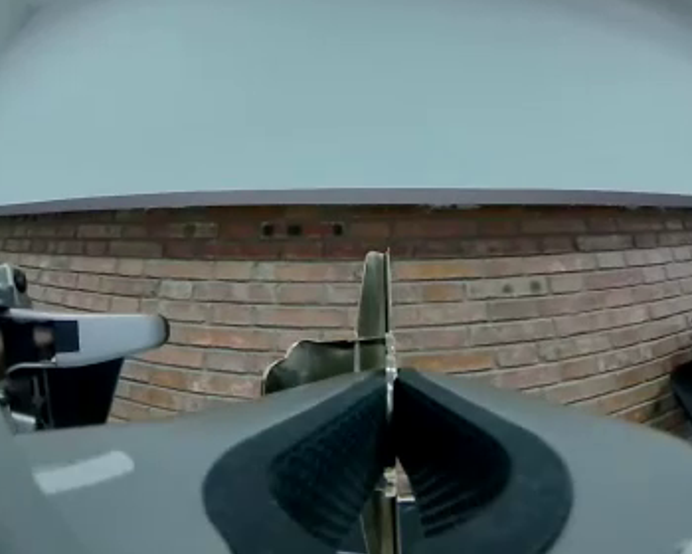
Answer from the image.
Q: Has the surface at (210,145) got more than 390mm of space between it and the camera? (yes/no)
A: yes
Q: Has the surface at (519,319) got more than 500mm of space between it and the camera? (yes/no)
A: yes
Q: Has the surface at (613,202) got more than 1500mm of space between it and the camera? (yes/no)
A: no
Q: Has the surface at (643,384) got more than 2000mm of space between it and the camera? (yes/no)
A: no
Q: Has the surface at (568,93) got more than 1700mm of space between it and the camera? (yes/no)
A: no
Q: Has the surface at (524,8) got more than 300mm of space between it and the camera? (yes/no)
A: yes
